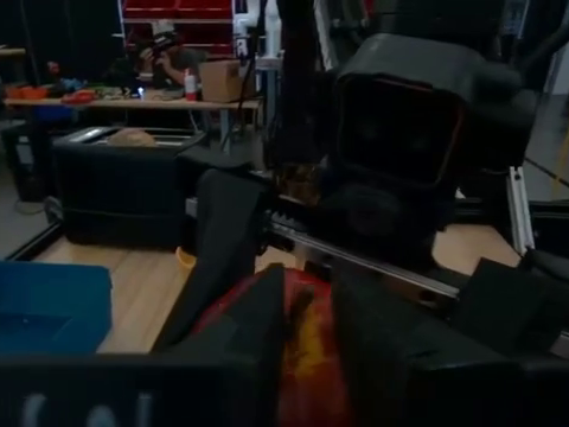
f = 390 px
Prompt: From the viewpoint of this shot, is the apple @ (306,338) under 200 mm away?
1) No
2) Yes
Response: 2

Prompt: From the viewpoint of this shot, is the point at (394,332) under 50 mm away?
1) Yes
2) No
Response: 2

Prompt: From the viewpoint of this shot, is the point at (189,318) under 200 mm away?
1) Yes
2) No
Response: 1

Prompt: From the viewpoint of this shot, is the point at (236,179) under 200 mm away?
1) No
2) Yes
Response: 2

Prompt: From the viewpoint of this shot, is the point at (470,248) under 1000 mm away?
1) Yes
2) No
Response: 1

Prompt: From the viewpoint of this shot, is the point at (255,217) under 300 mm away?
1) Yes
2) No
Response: 1

